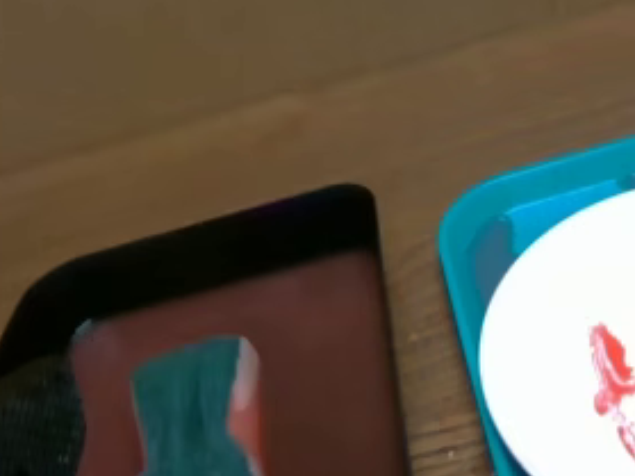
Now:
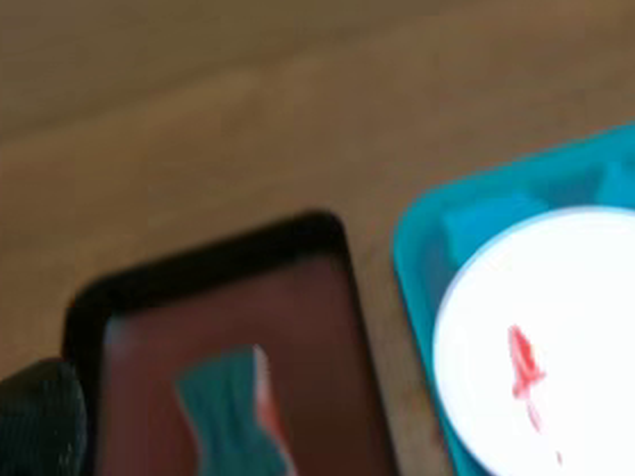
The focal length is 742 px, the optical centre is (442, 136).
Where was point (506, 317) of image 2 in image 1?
[585, 313]
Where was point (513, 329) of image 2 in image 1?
[597, 328]
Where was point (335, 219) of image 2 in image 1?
[364, 195]
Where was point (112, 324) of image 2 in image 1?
[87, 324]
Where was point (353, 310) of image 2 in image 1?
[381, 310]
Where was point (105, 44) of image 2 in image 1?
[149, 58]
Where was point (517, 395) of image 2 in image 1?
[603, 409]
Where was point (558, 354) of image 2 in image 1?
out of view
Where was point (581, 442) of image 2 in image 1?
out of view
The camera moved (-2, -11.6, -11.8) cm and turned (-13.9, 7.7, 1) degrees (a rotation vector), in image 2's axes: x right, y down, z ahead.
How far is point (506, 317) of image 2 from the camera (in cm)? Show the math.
Match in image 1: (585, 313)
Lens distortion: small
Corrected for the turn = (585, 313) rotated by (13.9, -7.7, -1) degrees = (482, 127)
Shift in y = 127 − 317 = -190 px
Pixels from centre = 127 − 136 = -9 px
Depth = (focal length × move down − pixels from centre × move ahead) ÷ shift = (742 × (-11.6) − (-9) × (-11.8)) ÷ (-190) = (-8607.2 − 106.2) ÷ (-190) = -8713.4 ÷ (-190) = 45.9 cm
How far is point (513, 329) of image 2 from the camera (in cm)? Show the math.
Match in image 1: (597, 328)
Lens distortion: small
Corrected for the turn = (597, 328) rotated by (13.9, -7.7, -1) degrees = (493, 140)
Shift in y = 140 − 329 = -189 px
Pixels from centre = 140 − 136 = 4 px
Depth = (focal length × move down − pixels from centre × move ahead) ÷ shift = (742 × (-11.6) − 4 × (-11.8)) ÷ (-189) = (-8607.2 − (-47.2)) ÷ (-189) = -8560 ÷ (-189) = 45.3 cm
